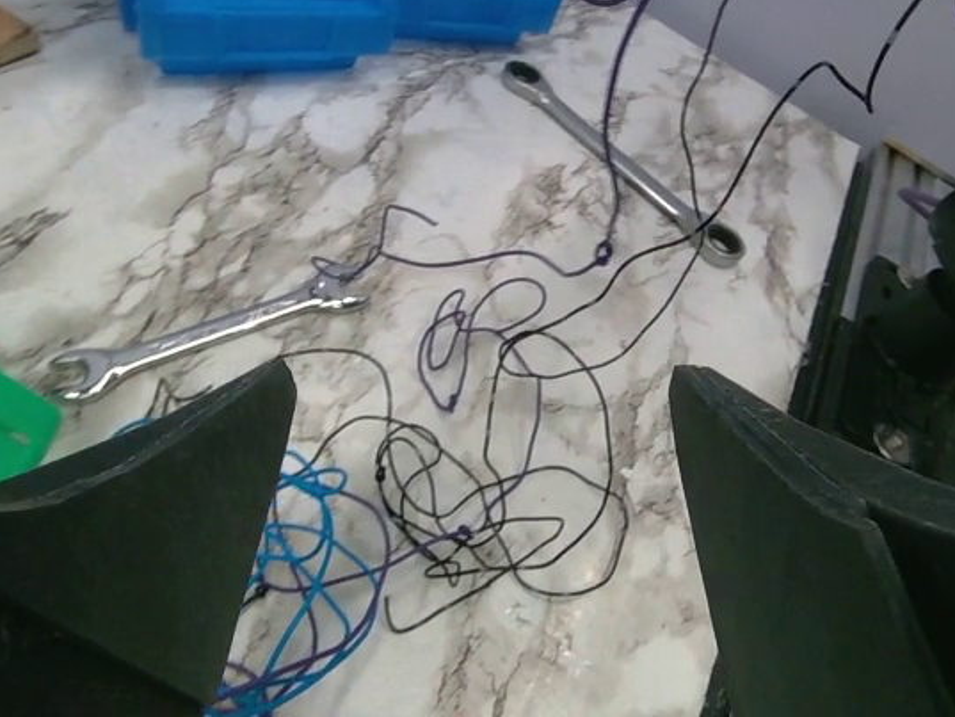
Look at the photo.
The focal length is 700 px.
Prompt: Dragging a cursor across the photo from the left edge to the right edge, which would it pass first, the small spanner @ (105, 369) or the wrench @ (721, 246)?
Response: The small spanner

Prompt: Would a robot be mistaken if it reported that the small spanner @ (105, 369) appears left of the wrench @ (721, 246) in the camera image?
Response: No

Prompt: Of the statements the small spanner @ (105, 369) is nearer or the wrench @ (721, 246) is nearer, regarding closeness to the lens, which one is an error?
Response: The wrench is nearer

